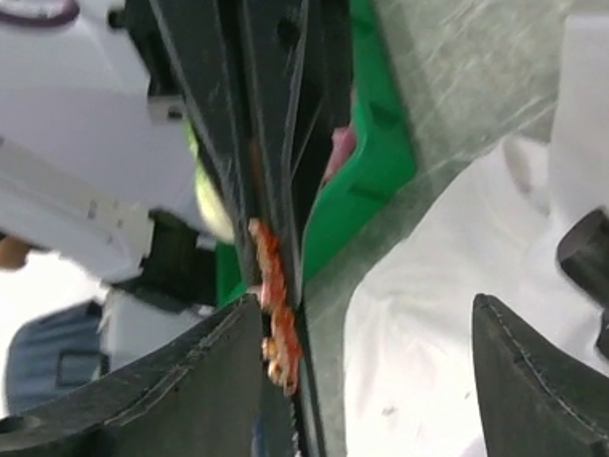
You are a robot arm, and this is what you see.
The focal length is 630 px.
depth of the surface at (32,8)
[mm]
approximately 335 mm
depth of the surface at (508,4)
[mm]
approximately 444 mm
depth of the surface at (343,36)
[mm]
approximately 220 mm
